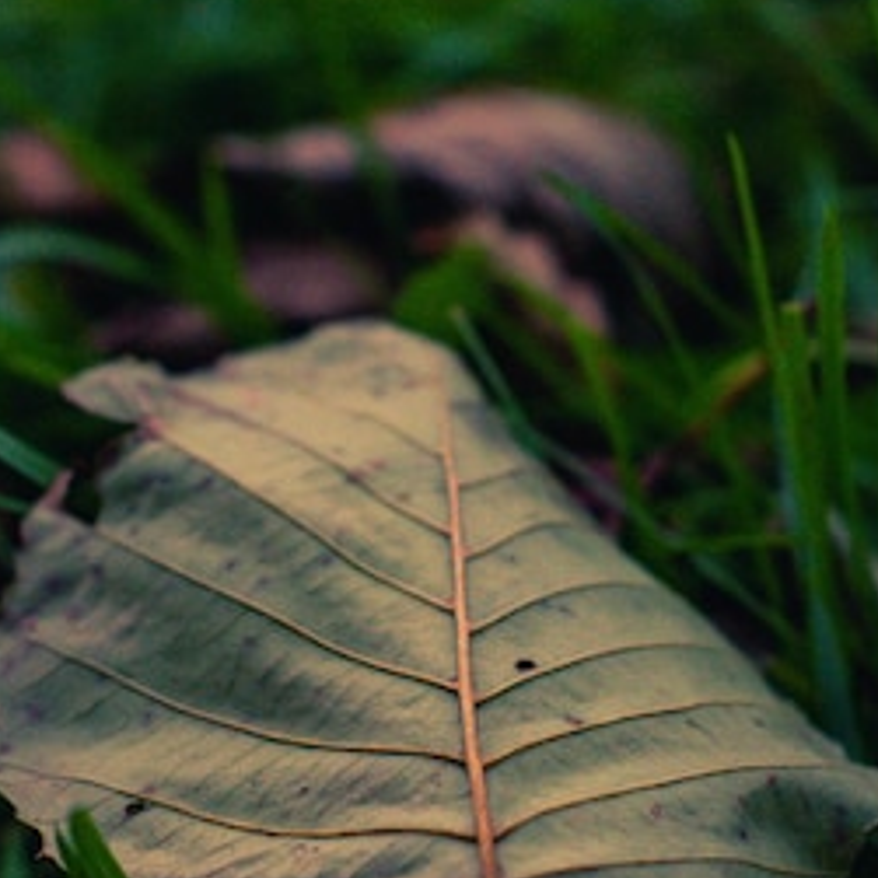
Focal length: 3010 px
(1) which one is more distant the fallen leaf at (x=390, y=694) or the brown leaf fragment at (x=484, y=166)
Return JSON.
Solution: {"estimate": "brown leaf fragment"}
